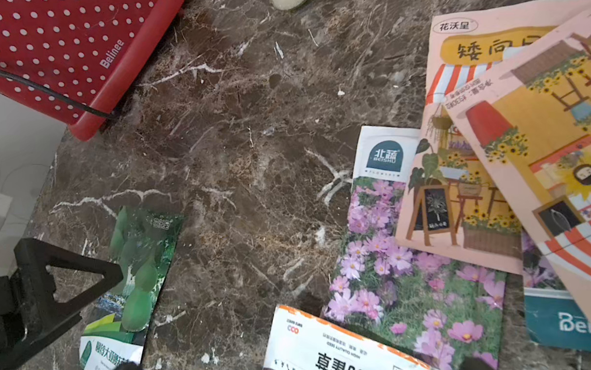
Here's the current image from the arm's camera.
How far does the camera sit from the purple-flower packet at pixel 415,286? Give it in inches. 8.2
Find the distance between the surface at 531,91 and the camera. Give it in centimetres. 19.4
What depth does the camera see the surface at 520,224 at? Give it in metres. 0.188
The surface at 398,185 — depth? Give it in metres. 0.236
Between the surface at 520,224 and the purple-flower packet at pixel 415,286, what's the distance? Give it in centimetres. 7.0
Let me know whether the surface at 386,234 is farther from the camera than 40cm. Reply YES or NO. NO.
